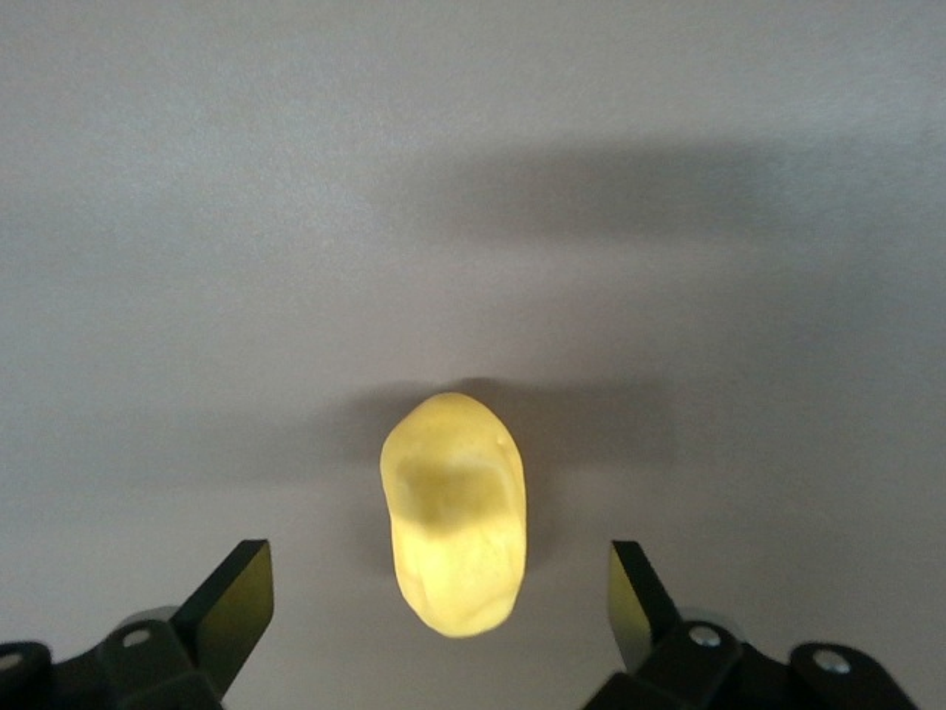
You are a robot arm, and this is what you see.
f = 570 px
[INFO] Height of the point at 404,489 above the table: 4.3 centimetres.
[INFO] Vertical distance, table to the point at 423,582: 4.9 centimetres.
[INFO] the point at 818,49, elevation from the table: 0.0 centimetres.
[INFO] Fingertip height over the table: 6.4 centimetres.
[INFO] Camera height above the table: 20.4 centimetres.
